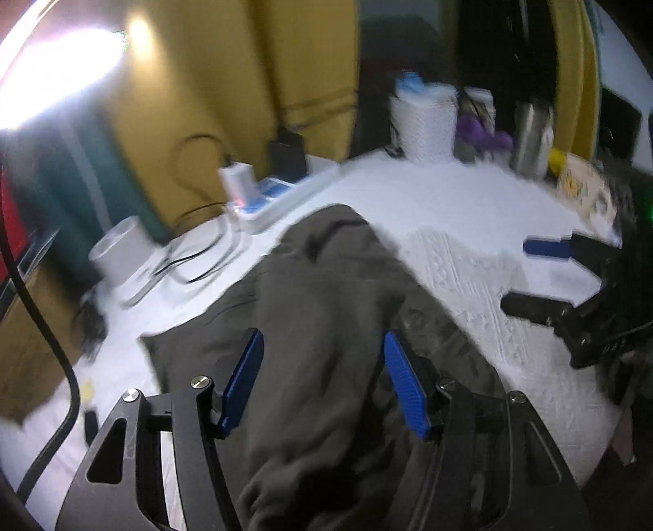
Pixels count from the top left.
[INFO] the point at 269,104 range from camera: 310 mm
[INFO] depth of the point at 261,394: 150 mm
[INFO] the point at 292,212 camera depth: 347 mm
